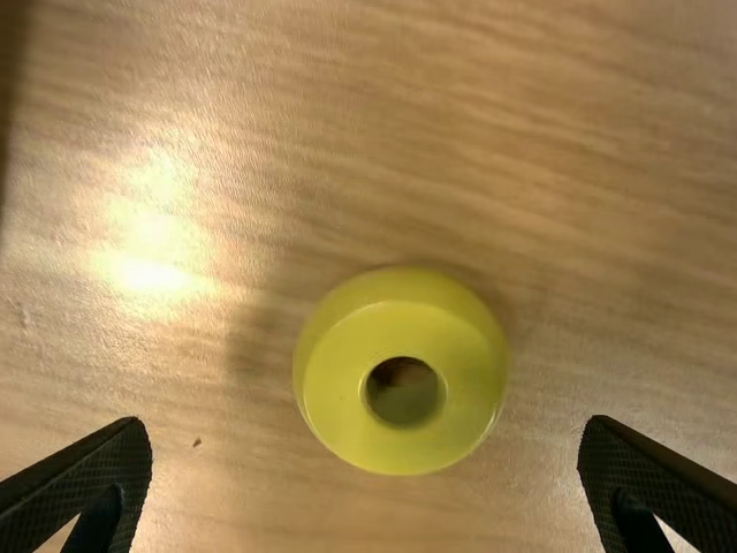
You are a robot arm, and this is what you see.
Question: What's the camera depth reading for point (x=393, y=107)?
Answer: 3.9 inches

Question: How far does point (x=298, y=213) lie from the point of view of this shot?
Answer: 4.2 inches

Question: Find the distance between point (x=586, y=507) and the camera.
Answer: 5.0 inches

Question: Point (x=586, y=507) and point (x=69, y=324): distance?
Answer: 6.0 inches

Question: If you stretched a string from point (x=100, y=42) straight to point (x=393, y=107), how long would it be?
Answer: 2.6 inches

